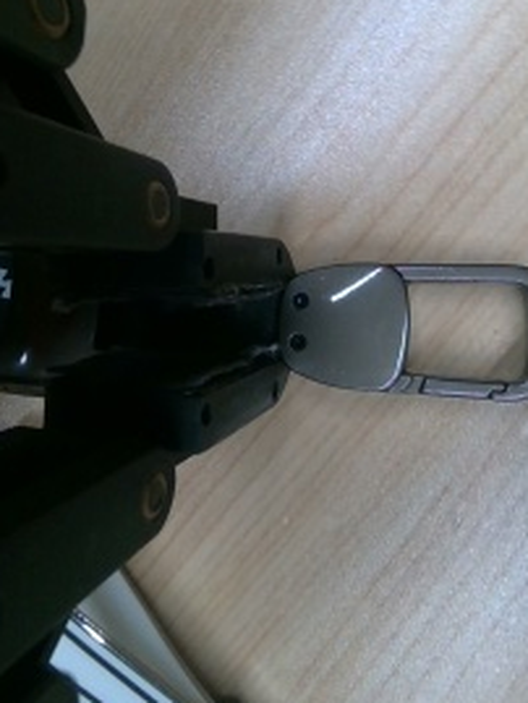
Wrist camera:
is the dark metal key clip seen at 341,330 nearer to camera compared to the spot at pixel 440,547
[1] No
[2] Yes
[2]
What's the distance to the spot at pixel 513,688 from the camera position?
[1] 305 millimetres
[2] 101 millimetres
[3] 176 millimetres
[2]
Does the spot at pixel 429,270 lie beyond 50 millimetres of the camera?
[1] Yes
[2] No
[1]
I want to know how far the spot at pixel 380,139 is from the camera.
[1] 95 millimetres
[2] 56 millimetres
[1]
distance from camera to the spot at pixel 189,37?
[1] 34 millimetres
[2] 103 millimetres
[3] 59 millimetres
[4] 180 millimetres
[2]
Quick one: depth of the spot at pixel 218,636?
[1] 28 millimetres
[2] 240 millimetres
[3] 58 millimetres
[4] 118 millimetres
[4]
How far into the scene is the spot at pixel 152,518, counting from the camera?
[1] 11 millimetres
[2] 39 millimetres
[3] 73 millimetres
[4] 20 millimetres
[3]
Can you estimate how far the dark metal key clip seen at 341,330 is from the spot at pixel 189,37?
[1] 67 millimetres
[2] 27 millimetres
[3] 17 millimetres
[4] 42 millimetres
[1]
